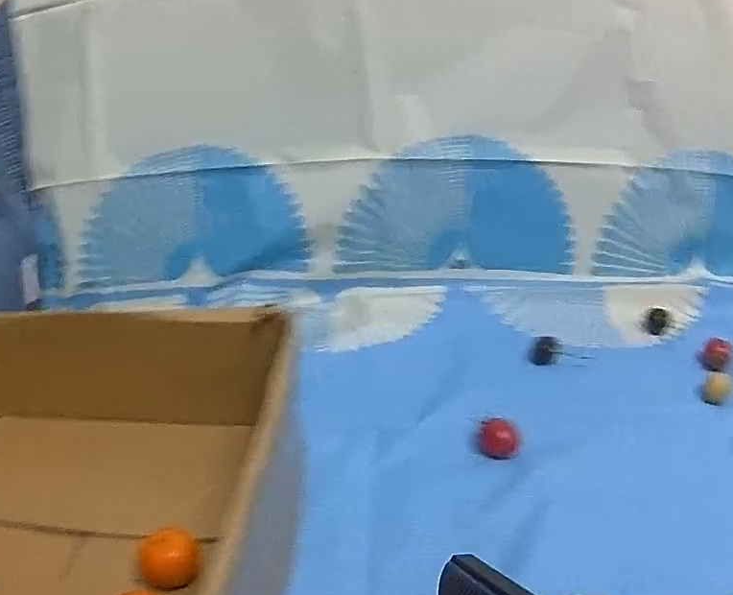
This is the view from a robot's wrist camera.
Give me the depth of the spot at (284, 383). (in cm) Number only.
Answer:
44.5
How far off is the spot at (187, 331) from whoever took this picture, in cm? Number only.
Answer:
53.3
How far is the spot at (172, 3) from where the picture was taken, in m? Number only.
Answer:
0.746
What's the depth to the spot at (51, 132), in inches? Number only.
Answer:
30.5
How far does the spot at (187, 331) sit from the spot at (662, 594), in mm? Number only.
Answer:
393
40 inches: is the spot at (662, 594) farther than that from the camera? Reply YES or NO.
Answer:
NO.
